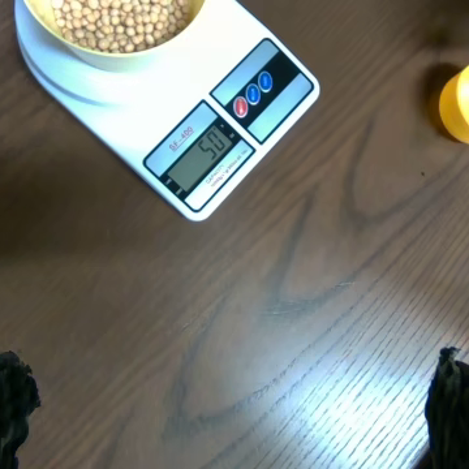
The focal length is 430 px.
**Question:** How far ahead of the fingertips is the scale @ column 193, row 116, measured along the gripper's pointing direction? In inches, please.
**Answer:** The scale @ column 193, row 116: 9.9 inches.

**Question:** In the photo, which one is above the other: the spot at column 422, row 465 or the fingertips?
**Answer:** In the photo, the fingertips are above the spot at column 422, row 465.

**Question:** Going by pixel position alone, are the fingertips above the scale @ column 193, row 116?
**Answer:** No.

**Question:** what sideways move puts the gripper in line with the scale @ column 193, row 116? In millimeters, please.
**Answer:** About 31 millimeters left.

